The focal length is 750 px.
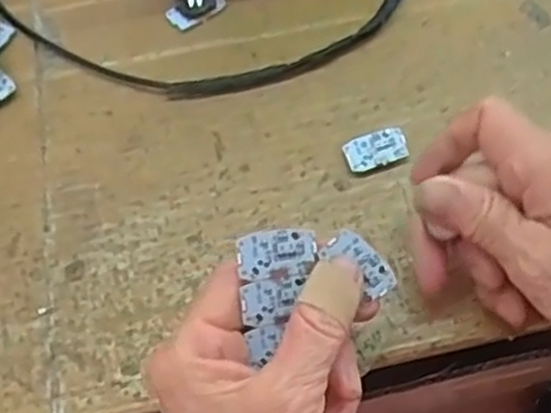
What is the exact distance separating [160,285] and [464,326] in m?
0.137

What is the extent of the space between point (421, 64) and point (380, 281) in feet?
0.476

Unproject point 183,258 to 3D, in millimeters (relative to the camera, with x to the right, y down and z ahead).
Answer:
(-41, 24, 346)

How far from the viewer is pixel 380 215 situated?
1.133 feet

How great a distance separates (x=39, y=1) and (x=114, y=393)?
0.224 m

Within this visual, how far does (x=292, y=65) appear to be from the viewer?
1.254 ft

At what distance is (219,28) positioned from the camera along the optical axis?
40.2 cm

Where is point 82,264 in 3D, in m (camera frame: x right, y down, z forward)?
(-0.086, 0.026, 0.349)

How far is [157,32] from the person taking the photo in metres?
0.403

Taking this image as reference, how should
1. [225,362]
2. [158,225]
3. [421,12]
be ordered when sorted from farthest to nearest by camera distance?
1. [421,12]
2. [158,225]
3. [225,362]

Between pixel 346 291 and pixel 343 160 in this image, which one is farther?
pixel 343 160

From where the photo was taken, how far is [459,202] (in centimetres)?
28.3

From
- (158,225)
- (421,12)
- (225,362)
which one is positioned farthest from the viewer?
(421,12)

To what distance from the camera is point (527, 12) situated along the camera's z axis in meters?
0.388

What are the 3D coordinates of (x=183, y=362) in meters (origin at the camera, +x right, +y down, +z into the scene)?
(-0.031, 0.054, 0.263)

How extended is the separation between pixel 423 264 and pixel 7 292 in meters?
0.184

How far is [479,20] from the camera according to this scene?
1.274 ft

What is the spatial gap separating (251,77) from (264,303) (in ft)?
0.482

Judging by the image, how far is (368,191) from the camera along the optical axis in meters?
0.351

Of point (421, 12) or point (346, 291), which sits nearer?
point (346, 291)

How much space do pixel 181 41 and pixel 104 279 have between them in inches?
5.26

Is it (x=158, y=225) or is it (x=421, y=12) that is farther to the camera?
(x=421, y=12)

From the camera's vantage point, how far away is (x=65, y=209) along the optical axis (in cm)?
36.2
